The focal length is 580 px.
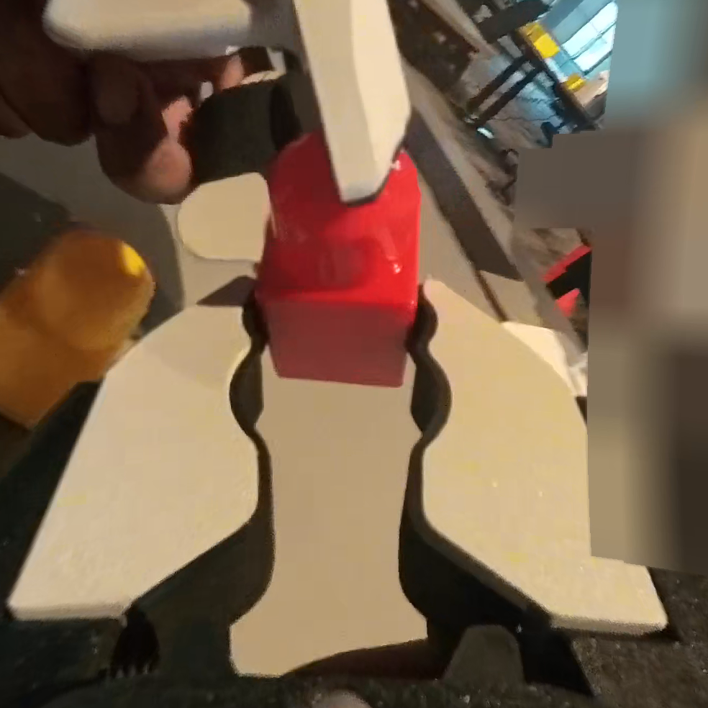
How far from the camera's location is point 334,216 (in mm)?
96

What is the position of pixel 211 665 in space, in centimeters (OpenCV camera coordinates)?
(-1.4, 3.0, 5.8)

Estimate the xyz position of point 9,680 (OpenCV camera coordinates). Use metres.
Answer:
(-0.033, 0.031, 0.056)

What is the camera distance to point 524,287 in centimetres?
58.8

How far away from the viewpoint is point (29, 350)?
0.145 meters

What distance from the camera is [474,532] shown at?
0.071 m

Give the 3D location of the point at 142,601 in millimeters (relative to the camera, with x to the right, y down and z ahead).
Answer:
(-23, 26, 63)

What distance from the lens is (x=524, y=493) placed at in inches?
2.98

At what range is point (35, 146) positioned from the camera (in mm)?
225

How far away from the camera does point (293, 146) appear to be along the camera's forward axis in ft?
0.321

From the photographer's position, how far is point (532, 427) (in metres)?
0.086

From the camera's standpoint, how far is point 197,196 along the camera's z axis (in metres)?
0.212
